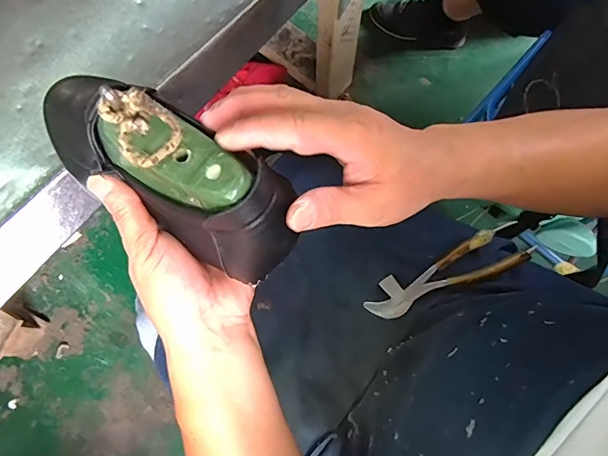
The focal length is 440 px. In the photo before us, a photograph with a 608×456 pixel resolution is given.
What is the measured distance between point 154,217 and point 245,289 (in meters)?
0.08

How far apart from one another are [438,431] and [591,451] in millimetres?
105

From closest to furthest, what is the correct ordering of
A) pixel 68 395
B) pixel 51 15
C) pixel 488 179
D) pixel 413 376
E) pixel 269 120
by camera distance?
pixel 269 120
pixel 488 179
pixel 413 376
pixel 51 15
pixel 68 395

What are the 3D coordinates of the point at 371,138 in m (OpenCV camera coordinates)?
(0.039, -0.051, 0.252)

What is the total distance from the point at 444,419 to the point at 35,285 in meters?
1.07

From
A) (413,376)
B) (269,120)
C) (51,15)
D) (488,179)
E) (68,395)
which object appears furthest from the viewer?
(68,395)

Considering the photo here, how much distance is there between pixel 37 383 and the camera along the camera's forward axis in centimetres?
101.1

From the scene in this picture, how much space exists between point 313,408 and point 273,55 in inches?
37.12

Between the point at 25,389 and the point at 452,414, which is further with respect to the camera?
the point at 25,389

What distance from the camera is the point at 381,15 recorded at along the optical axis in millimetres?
1247

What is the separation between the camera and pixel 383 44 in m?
1.25

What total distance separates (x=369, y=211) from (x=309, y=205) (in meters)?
0.04

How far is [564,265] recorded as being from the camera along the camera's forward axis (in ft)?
2.66

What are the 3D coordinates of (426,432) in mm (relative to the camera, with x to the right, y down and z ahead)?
(93, 156, 334)

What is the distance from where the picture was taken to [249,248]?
0.27 m

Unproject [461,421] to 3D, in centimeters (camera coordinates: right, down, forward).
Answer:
(11.3, 13.8, 31.3)

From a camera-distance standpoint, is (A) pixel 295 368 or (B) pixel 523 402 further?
(A) pixel 295 368

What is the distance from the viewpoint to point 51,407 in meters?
1.00

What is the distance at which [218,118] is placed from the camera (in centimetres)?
26.4

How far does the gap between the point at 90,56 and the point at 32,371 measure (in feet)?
2.88

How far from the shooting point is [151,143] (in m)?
0.26

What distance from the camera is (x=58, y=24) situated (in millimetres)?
440

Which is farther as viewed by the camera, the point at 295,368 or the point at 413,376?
the point at 295,368
